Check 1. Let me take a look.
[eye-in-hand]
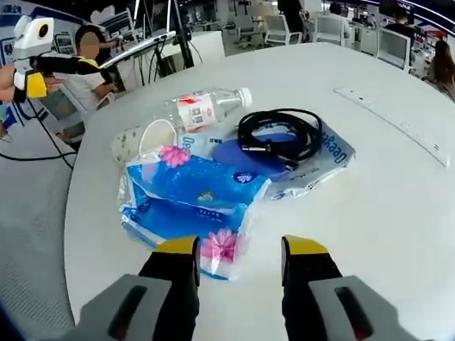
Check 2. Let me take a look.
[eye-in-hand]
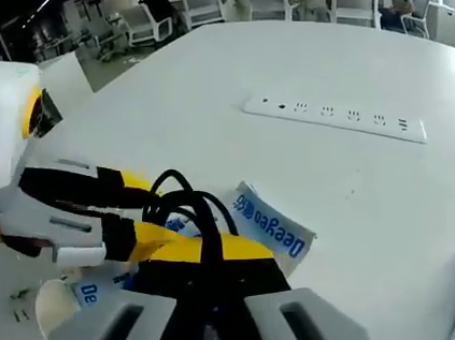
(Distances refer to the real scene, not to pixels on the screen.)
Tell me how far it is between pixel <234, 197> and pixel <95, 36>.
Close to 5062 millimeters.
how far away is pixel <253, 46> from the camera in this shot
Maybe 545 millimeters.
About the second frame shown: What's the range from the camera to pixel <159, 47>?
2643 millimeters or so.
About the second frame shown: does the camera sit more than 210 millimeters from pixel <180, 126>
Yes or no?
Yes.
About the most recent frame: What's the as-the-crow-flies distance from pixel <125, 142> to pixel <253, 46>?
I get 427 millimeters.
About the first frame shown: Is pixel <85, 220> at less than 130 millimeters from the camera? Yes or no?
No.
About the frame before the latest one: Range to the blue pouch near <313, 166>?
The blue pouch near <313, 166> sits about 181 millimeters away.
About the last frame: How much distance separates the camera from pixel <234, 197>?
243 millimeters or so.
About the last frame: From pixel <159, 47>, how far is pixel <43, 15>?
It comes to 3620 millimeters.
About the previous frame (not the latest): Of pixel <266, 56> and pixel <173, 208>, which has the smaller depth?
Pretty sure it's pixel <173, 208>.
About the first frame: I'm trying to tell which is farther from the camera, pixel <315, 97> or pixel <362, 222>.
That would be pixel <315, 97>.
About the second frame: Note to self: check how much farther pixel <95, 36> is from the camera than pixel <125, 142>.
Pixel <95, 36> is farther by 3160 millimeters.
